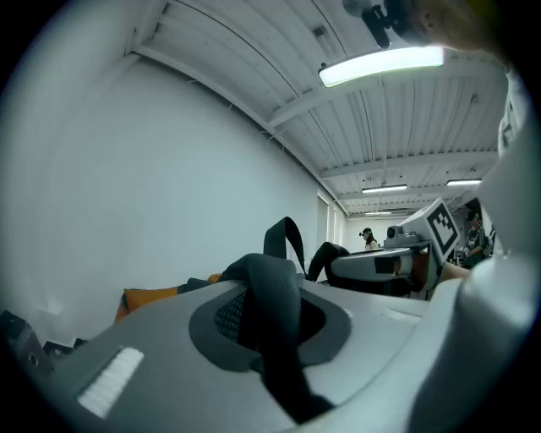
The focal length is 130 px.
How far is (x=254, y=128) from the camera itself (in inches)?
66.86

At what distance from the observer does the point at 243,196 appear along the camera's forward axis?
1501mm

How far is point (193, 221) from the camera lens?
3.467 ft

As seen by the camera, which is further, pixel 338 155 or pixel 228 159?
pixel 338 155

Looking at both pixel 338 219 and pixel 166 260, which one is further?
pixel 338 219

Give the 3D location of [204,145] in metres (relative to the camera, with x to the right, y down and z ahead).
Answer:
(-0.677, -0.719, 1.149)

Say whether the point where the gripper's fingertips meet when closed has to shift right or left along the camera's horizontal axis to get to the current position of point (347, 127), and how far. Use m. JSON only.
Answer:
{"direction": "right", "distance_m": 1.264}

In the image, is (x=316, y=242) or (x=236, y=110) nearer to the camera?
(x=236, y=110)

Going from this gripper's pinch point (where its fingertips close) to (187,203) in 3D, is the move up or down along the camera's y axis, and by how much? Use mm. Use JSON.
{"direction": "up", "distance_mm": 157}

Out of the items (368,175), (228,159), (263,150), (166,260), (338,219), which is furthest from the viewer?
(338,219)

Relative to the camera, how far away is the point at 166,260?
2.793ft

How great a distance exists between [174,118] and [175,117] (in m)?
0.014

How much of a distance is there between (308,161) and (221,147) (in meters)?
1.898

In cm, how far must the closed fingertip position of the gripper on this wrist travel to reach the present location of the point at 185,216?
117.1

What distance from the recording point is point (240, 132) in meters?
1.510

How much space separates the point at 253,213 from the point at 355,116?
2.084 metres

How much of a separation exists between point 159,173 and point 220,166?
616mm

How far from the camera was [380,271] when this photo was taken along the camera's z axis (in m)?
0.106

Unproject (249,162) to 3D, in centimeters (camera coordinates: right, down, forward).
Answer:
(-25.9, -69.3, 161.2)

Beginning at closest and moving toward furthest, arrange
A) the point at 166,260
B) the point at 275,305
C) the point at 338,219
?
the point at 275,305
the point at 166,260
the point at 338,219

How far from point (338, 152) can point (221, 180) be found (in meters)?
2.362

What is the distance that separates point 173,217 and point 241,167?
958 mm

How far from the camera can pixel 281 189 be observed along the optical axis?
6.923ft

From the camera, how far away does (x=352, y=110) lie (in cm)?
131.4

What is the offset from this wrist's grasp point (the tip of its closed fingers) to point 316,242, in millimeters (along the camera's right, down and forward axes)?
(1204, 651, 3017)

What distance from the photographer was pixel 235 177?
143.1 centimetres

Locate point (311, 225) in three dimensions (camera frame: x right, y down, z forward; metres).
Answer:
(1.000, 0.248, 2.936)
